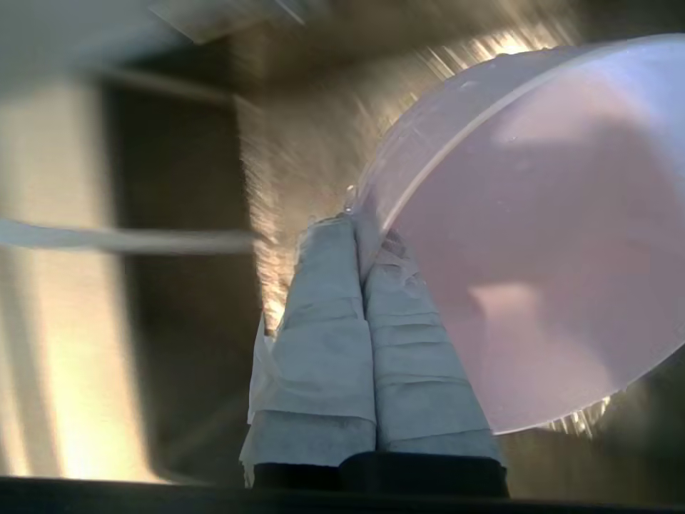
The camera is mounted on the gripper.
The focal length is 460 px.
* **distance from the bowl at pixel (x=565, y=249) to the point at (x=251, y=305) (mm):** 402
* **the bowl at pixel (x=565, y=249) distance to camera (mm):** 201
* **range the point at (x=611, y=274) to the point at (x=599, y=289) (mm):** 8
